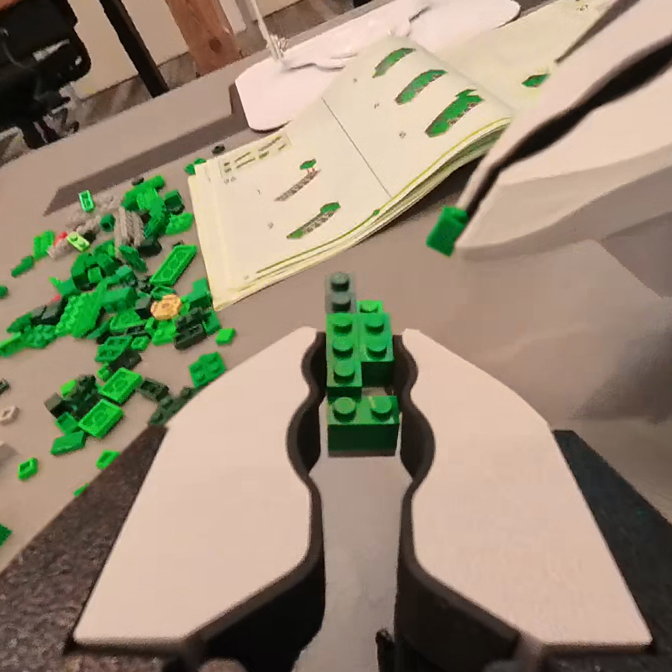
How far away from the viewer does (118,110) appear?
3292mm

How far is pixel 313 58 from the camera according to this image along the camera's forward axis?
1.632ft

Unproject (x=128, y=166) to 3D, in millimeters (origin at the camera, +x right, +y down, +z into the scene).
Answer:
(-175, -142, 492)

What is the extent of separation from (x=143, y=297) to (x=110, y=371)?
44 millimetres

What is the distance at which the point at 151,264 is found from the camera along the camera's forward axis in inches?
13.92

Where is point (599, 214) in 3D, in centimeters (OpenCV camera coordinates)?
(5.8, -2.6, 12.2)

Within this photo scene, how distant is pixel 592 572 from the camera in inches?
2.67

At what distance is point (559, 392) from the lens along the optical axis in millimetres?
187

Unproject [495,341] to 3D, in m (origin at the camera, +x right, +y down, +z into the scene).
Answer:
(0.063, 0.003, 0.213)

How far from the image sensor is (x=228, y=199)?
37.7cm

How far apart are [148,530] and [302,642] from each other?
1.03 inches

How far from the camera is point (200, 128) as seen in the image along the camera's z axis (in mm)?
496

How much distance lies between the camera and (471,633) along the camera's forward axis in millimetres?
64

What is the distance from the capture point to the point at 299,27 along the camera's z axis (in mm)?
3206
